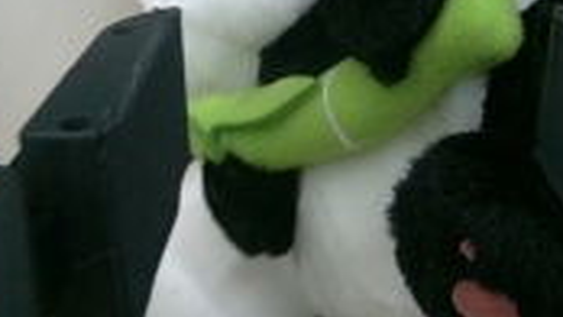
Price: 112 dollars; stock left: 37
Prompt: Depth reading at pixel (266, 134)? Tell me briefly.
Response: Estimated at 181mm.

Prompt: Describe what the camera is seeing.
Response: A black and white plush toy, which looks like a panda, fills most of the view and holds a soft green bamboo stalk. Dark gripper parts show at the left and right edges. The picture is a little blurry, with a pale background at the upper left.

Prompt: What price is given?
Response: The price given is 112 dollars.

Prompt: Is it the case that the green bamboo stalk at (370, 88) is closer to the camera than pixel (37, 88)?
Response: yep

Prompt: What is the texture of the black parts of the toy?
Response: Soft and fuzzy, like fur

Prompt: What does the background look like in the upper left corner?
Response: It is a plain, pale surface that looks like a wall.

